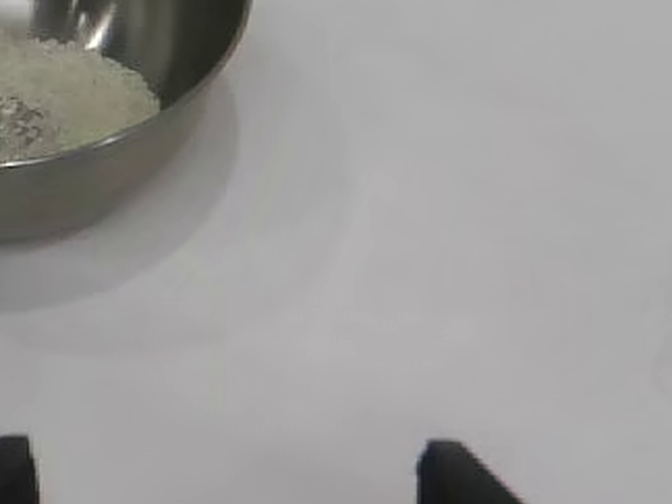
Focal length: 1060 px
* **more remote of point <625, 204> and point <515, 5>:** point <515, 5>
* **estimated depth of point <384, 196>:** 0.476 metres
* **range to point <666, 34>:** 0.583 metres
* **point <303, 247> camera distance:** 0.450 metres
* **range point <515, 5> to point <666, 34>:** 0.080 metres
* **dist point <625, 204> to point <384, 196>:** 0.109 metres
